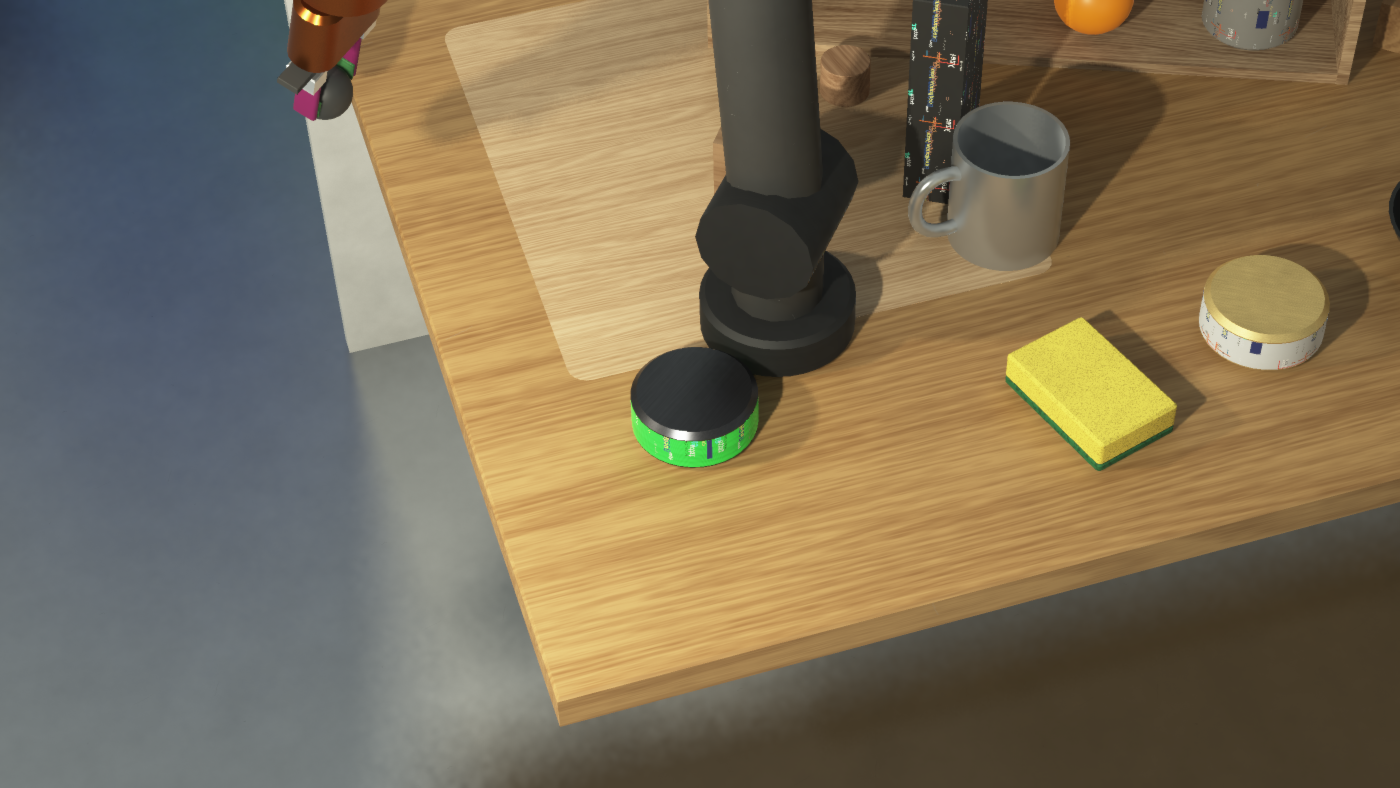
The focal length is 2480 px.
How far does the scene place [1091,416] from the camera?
1633 mm

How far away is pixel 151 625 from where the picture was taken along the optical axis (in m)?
2.362

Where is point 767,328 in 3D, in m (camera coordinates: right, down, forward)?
(0.046, -0.044, 1.683)

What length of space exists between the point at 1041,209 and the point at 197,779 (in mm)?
984

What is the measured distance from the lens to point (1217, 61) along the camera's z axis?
6.244 ft

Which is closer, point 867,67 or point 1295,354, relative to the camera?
point 1295,354

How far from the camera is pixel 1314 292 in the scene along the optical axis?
1696 millimetres

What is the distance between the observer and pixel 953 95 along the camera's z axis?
5.700 ft

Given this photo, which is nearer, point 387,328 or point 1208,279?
point 1208,279

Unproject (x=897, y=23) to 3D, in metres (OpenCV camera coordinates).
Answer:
(0.154, -0.290, 1.943)

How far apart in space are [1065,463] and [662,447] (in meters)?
0.267

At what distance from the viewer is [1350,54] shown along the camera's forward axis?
6.146ft

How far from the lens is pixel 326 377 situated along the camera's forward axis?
2578mm

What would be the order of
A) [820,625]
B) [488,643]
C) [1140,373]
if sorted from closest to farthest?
[820,625] < [1140,373] < [488,643]

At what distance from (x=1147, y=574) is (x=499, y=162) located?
0.853 m

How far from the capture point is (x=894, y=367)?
1.705 m

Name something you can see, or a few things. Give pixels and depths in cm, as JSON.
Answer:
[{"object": "can", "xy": [694, 407], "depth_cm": 163.6}, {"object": "cylinder", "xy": [845, 75], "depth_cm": 186.8}]

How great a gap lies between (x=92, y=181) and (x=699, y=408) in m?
1.365
